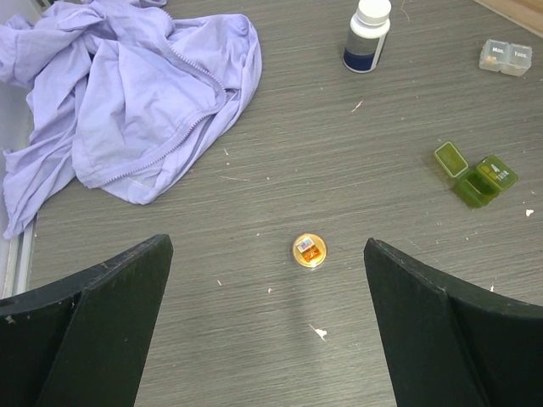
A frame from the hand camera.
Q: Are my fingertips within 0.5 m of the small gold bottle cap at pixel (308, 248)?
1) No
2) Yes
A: 2)
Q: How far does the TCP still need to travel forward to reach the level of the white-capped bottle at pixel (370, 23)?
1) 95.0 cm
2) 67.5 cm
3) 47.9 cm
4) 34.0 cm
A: 4)
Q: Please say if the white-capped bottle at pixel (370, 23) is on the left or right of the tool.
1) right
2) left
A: 1)
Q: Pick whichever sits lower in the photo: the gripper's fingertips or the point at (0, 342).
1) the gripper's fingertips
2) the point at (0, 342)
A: 2)
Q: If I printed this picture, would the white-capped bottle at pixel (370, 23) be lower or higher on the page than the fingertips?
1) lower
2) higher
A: 2)
